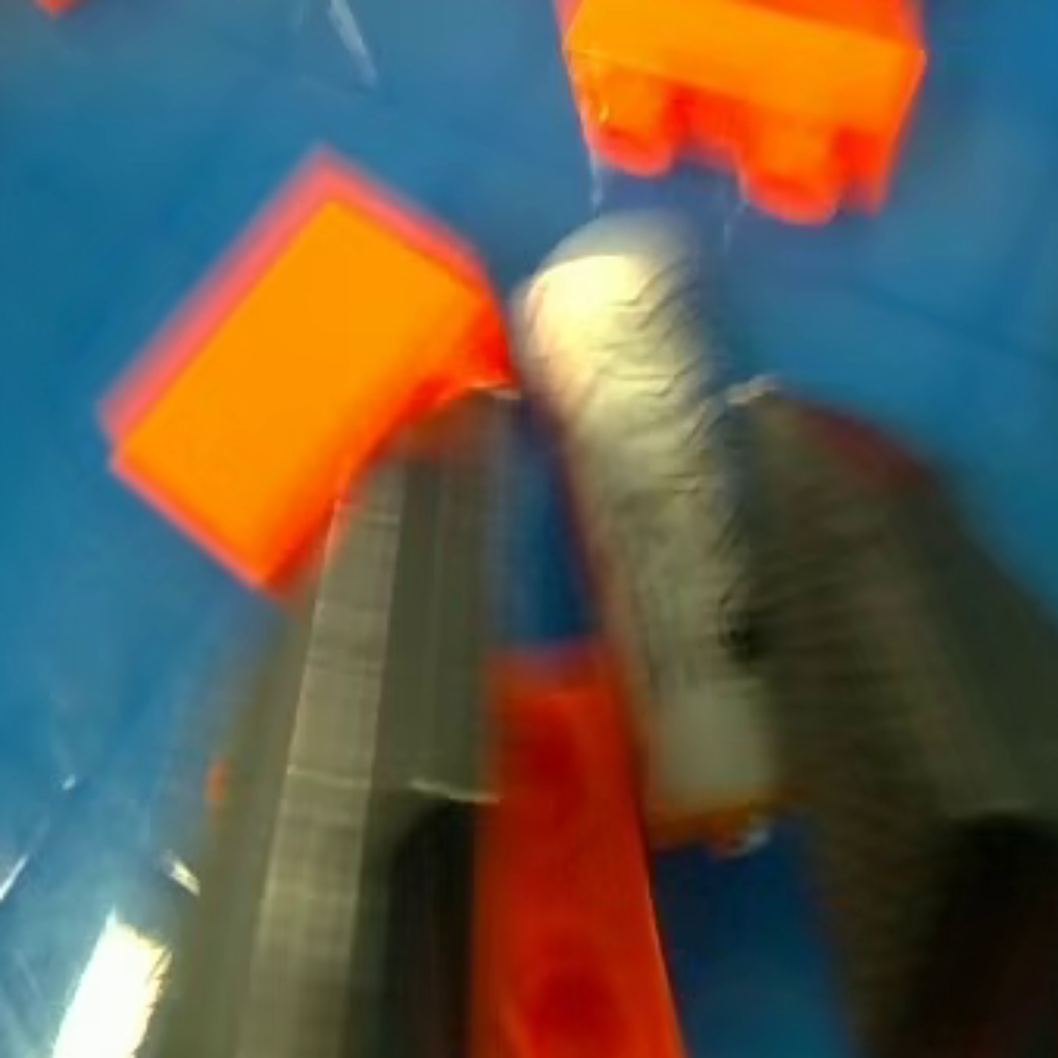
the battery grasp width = 0.013 m
